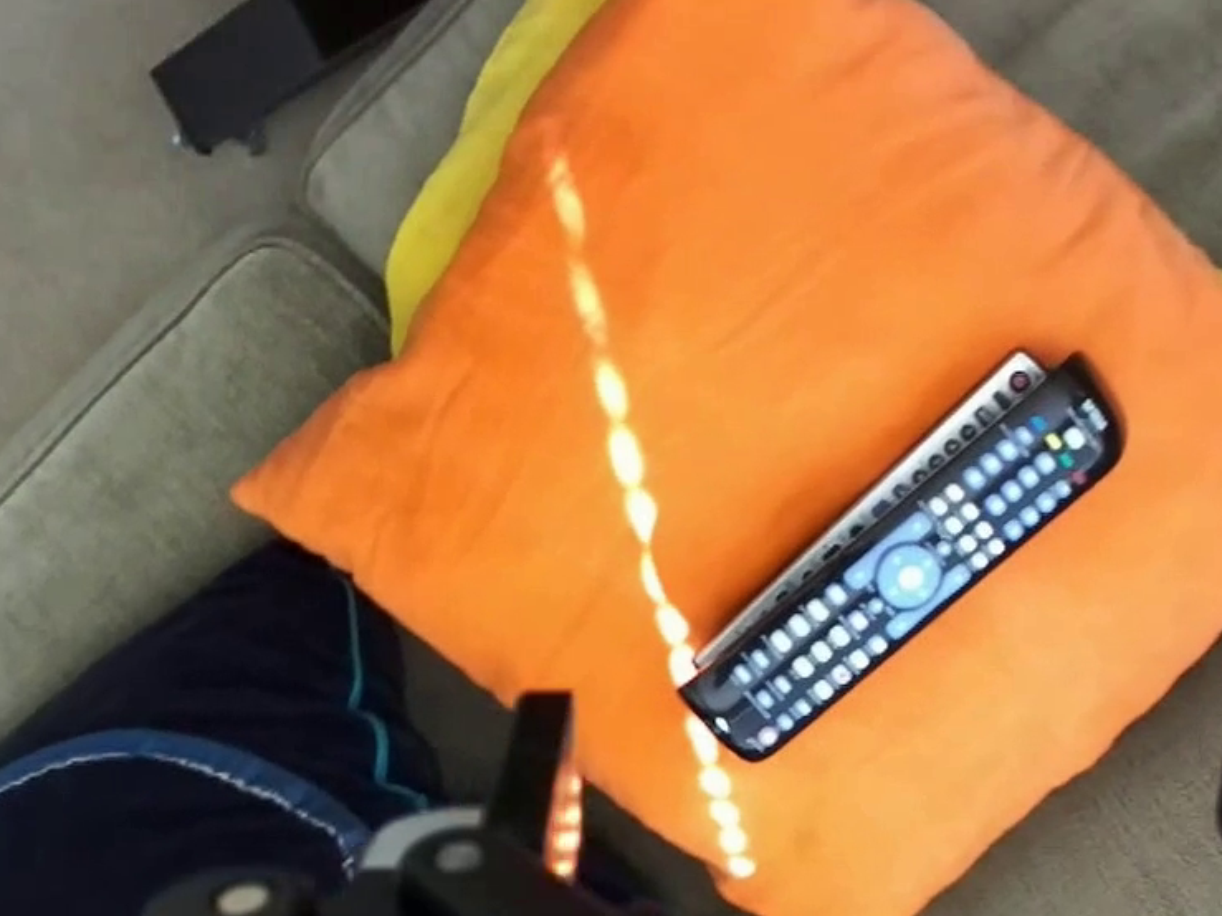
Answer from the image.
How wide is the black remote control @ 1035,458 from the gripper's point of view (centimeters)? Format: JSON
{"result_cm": 4.6}
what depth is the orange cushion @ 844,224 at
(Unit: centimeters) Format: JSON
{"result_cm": 48.7}
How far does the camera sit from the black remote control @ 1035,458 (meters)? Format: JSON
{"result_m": 0.487}
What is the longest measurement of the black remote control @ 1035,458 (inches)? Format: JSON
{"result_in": 8.2}
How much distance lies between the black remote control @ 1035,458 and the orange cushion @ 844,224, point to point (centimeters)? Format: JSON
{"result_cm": 12.2}
